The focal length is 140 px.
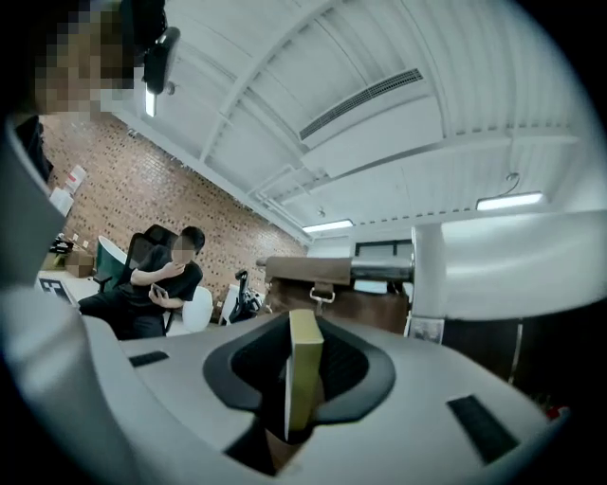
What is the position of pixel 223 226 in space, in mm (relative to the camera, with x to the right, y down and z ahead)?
(-1560, -290, 2574)

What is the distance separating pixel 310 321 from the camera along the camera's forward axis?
0.325 feet

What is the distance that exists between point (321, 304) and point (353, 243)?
3377 millimetres

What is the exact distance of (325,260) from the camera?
0.170 m

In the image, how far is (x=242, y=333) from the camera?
68 millimetres

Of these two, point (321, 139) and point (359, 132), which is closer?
point (359, 132)

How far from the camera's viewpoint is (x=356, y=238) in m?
3.319

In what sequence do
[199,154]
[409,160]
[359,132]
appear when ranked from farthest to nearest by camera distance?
1. [199,154]
2. [409,160]
3. [359,132]

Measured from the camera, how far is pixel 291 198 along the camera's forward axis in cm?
273.5

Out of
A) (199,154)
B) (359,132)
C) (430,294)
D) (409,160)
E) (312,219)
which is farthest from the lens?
(312,219)

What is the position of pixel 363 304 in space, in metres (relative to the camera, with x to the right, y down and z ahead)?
(0.064, 0.067, 0.139)

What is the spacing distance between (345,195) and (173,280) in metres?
2.596

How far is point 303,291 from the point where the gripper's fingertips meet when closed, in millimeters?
91

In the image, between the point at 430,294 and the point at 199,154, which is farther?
the point at 199,154

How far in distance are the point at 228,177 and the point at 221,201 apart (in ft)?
1.722

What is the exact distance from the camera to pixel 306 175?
2286 mm

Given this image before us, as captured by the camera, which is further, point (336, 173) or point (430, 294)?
point (336, 173)

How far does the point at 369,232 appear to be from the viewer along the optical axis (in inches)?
116.40

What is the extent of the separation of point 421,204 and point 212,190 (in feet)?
12.692

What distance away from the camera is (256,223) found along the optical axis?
10.183 feet

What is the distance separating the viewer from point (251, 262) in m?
2.938

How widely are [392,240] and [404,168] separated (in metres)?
1.809

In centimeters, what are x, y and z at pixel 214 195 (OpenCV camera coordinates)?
(-173.4, -90.4, 247.6)

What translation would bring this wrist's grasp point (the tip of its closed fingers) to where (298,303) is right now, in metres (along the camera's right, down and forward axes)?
(0.000, 0.035, 0.088)

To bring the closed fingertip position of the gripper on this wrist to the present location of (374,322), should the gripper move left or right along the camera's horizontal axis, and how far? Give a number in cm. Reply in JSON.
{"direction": "right", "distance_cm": 7.7}

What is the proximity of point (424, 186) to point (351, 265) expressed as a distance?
8.296 feet

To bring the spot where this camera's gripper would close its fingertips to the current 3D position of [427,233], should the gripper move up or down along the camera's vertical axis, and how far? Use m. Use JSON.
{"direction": "up", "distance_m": 0.060}
